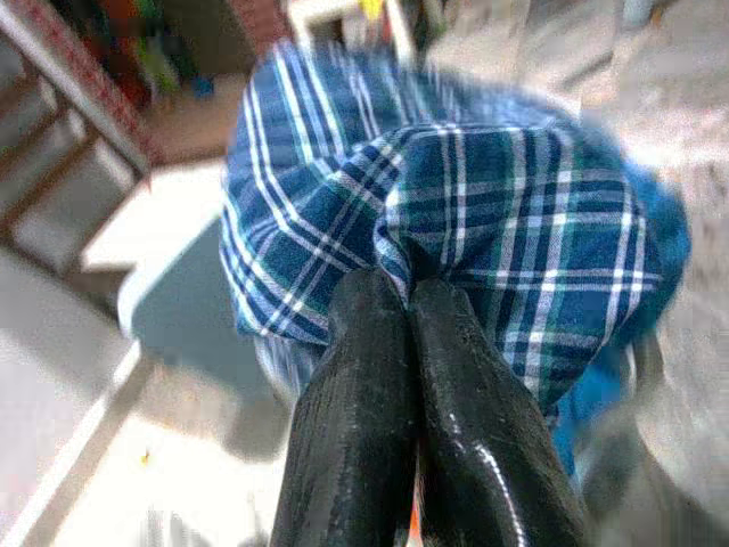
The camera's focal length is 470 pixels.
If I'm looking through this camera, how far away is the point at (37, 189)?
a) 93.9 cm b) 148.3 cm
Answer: a)
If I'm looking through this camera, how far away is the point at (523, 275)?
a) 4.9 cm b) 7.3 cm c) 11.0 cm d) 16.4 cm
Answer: c)
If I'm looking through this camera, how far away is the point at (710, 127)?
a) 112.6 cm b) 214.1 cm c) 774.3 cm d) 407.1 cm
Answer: a)
